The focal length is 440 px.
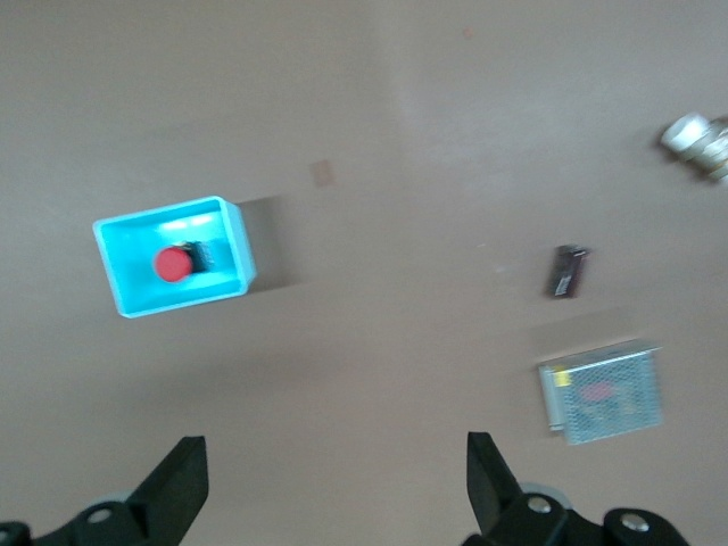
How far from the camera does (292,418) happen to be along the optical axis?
57.7 cm

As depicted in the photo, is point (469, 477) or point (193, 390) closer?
point (469, 477)

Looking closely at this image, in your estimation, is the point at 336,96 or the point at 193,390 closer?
the point at 336,96

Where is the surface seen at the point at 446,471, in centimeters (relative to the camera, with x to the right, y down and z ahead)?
(10.6, 25.9, 58.8)

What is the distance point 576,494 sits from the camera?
592 millimetres

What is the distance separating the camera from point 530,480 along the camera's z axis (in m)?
0.59

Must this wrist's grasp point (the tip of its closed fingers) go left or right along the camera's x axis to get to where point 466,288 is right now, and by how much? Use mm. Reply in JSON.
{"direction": "right", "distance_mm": 134}

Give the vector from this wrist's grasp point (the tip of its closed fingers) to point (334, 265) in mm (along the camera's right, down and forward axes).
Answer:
(-30, -78, 380)

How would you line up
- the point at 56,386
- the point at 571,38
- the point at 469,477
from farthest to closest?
the point at 56,386 → the point at 571,38 → the point at 469,477

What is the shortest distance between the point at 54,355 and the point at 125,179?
24.9 centimetres

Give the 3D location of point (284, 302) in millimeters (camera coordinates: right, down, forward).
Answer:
(-103, 30, 552)

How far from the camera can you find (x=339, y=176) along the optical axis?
0.53m

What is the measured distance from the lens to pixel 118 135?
0.52 meters

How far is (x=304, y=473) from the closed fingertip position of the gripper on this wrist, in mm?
476

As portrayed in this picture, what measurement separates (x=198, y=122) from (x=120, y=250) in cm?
17.4

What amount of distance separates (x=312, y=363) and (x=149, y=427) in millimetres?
236

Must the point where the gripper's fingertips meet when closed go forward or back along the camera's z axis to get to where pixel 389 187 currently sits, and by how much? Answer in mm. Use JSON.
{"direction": "forward", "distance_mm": 364}

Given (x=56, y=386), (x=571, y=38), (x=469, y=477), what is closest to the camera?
(x=469, y=477)

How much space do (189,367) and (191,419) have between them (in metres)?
0.07

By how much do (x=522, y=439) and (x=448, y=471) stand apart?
0.351 ft

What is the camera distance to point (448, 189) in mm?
529

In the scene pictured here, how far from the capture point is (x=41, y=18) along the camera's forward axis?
1.645 feet

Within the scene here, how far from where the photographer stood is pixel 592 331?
557 millimetres

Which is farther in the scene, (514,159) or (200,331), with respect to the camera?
(200,331)

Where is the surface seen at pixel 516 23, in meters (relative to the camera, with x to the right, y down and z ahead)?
(0.170, -0.290, 0.498)

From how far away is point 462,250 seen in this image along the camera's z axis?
54.1 cm

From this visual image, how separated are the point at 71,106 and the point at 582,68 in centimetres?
60.0
